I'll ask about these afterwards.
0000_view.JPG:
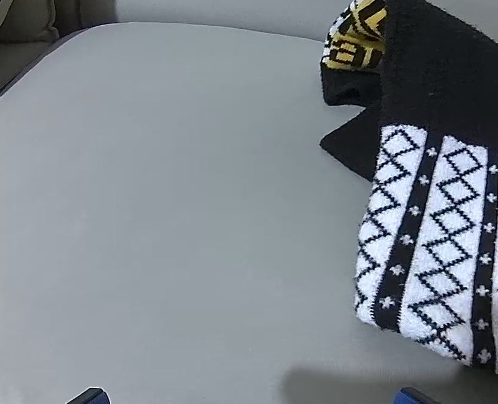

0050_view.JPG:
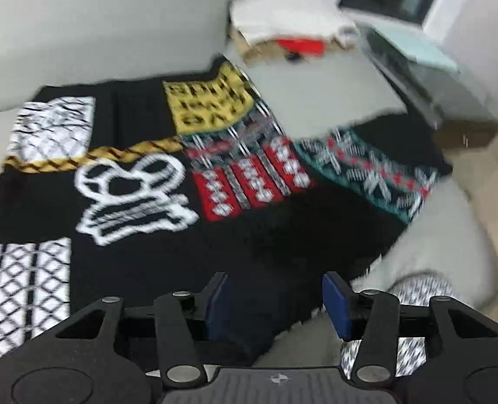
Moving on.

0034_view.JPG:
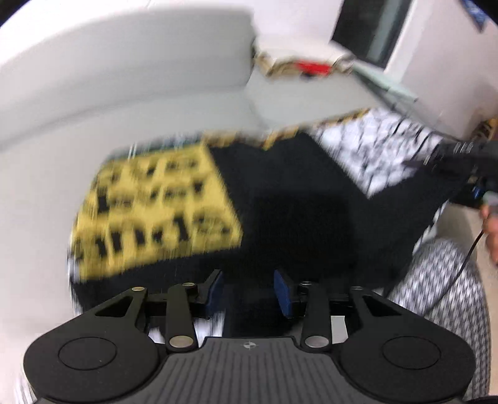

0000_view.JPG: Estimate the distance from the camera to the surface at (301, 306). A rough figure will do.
30 centimeters
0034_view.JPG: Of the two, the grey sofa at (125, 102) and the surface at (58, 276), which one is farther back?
The grey sofa at (125, 102)
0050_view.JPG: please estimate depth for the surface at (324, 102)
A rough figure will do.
49 centimeters
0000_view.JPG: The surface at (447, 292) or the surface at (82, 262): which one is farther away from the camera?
The surface at (82, 262)
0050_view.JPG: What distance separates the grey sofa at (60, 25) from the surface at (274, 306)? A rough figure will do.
58 centimeters
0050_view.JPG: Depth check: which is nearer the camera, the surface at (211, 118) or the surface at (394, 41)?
The surface at (211, 118)
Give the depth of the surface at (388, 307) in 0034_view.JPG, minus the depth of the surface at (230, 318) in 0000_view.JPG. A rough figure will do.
-22 centimeters
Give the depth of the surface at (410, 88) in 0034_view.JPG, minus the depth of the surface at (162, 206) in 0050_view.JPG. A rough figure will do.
58 centimeters
